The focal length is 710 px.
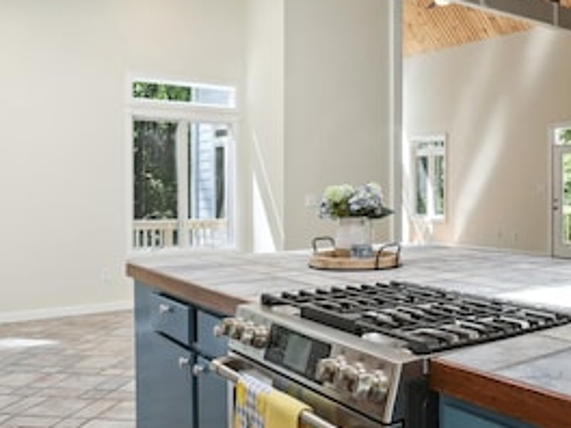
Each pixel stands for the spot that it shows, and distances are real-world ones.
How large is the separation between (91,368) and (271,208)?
8.31 ft

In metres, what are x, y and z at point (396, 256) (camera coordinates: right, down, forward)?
(0.44, 0.16, 2.73)

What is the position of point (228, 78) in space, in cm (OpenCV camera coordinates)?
(-57, -144, 767)

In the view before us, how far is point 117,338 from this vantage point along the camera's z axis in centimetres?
610

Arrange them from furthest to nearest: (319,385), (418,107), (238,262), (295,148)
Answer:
(418,107)
(295,148)
(238,262)
(319,385)

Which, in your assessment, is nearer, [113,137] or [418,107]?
[113,137]

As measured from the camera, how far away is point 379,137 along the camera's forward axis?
6957 mm

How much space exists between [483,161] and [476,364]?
34.7 ft

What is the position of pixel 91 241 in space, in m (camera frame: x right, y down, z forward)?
(-1.80, 0.25, 7.23)

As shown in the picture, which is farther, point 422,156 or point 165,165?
point 422,156

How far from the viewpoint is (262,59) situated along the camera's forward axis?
731 cm

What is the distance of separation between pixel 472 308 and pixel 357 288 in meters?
0.48

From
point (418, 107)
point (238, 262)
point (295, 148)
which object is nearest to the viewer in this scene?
point (238, 262)

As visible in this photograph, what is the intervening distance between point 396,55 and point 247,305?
18.0ft

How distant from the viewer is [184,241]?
7.74m

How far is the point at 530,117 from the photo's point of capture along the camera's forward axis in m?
10.4

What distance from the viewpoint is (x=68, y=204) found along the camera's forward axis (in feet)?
23.4

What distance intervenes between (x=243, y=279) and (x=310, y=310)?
2.48 feet

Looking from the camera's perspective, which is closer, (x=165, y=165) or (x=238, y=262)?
(x=238, y=262)

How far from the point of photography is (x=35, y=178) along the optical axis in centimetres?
698

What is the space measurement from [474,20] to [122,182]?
257 inches

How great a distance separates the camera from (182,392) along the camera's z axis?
2.64 metres

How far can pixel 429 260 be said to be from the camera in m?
2.90
